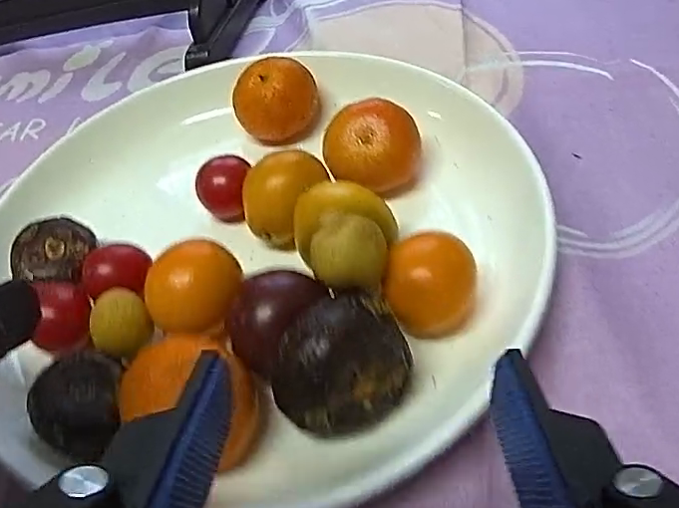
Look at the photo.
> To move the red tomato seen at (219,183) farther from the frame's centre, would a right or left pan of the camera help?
right
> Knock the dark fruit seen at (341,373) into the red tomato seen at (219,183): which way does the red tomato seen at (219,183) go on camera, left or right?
left
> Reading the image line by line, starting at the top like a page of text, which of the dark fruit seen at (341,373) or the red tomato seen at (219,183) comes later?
the dark fruit
